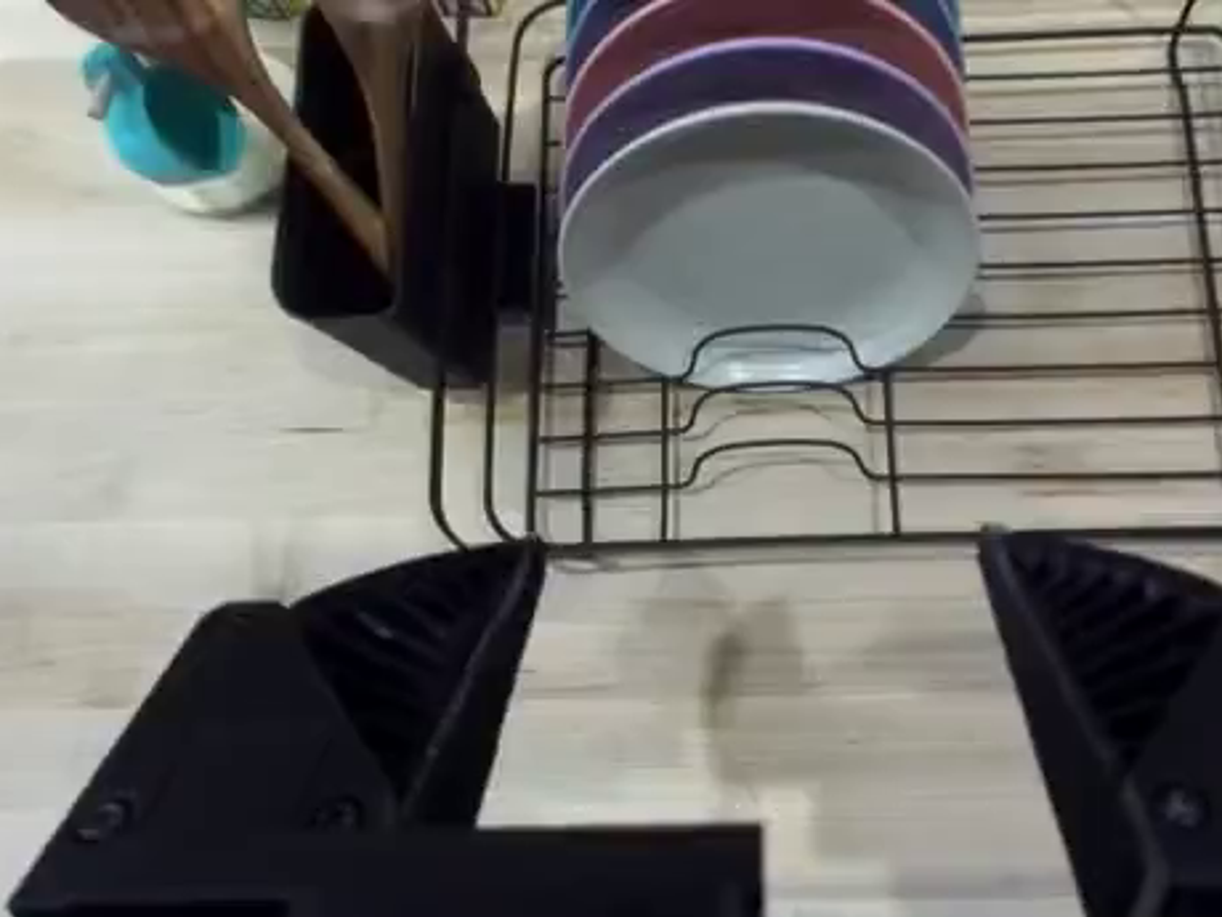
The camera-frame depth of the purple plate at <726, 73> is 341 millimetres.
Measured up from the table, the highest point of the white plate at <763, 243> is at 146 millimetres.
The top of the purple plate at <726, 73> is 170 millimetres above the table.
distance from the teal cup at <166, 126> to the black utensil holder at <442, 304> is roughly 181 millimetres
